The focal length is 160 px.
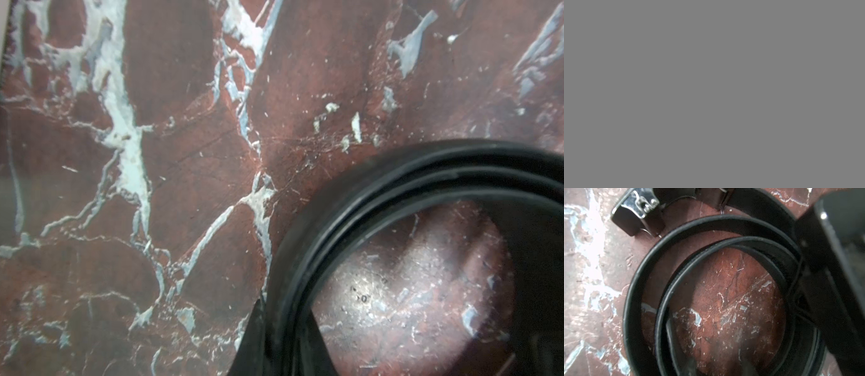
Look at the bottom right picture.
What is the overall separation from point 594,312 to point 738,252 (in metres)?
0.121

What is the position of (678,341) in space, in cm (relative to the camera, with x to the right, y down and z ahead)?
(-2.9, 4.5, 12.9)

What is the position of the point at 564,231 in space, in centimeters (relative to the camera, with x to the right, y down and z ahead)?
(-10.4, -3.3, 11.0)

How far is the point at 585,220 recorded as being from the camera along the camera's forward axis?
11.2cm

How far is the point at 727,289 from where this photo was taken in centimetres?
14.0

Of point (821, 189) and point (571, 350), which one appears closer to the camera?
point (571, 350)

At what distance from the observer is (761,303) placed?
0.149 m

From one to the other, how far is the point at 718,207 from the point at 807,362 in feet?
0.447

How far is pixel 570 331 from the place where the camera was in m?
0.114

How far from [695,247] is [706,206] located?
3.5 cm

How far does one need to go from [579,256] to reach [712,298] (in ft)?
0.334

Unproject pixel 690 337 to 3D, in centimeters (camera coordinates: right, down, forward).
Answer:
(-2.1, 4.4, 13.5)

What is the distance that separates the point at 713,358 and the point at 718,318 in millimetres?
33

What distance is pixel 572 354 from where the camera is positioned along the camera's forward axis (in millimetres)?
116

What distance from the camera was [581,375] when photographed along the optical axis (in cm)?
11.8

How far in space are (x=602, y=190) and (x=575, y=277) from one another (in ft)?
0.204

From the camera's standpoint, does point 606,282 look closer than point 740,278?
Yes

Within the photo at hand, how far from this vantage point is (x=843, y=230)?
0.044m

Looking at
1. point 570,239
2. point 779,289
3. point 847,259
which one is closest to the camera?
point 847,259

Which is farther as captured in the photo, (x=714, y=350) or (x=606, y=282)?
(x=714, y=350)

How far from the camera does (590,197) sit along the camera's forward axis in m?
0.112

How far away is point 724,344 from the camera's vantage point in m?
0.142

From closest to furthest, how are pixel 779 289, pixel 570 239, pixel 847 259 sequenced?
1. pixel 847 259
2. pixel 570 239
3. pixel 779 289
